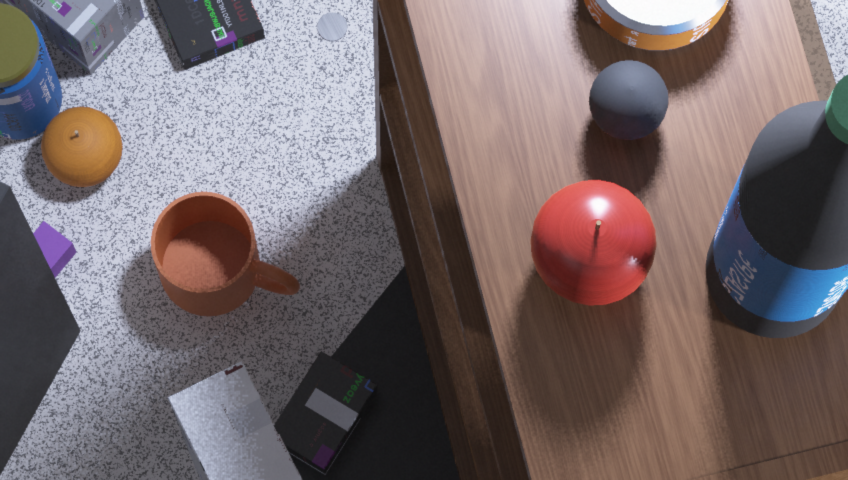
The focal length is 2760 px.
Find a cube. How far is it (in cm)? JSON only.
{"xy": [54, 247], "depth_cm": 208.0}
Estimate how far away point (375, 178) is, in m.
2.126
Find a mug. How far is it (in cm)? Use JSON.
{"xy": [211, 255], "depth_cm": 210.5}
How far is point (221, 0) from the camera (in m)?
2.139
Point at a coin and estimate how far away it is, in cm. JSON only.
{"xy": [332, 26], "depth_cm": 215.5}
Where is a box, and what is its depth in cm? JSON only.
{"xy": [324, 411], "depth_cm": 205.1}
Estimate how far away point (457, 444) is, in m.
2.058
